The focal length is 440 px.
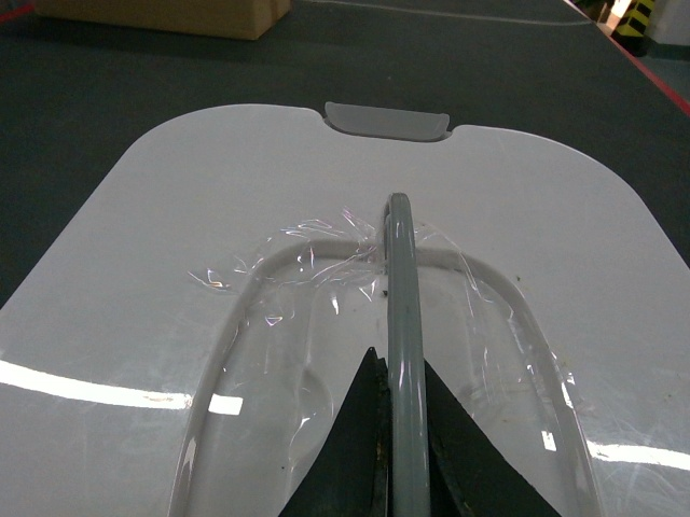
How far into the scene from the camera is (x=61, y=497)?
0.097 metres

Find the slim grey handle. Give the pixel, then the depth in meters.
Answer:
(401, 312), 0.086 meters

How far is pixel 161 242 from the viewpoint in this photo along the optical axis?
0.501 ft

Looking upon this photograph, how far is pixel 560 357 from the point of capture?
13.1cm

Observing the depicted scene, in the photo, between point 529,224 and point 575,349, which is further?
point 529,224

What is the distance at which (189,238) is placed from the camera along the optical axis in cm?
15.5

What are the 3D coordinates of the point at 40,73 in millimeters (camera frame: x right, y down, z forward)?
(-478, -303, 663)

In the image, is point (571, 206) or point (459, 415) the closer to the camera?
point (459, 415)

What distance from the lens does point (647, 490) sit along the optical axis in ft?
0.344

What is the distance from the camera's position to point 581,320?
141 millimetres

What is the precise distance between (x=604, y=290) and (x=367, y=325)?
0.282 feet

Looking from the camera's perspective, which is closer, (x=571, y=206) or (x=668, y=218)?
(x=571, y=206)

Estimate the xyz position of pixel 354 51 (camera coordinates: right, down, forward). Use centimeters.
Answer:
(0.3, -42.5, 83.5)

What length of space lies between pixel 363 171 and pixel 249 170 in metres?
0.048

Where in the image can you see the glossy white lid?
[195,215]

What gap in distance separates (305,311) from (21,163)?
0.512 meters

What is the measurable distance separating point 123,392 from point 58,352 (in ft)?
0.081

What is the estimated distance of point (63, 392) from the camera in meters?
0.113

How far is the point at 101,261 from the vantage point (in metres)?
0.145
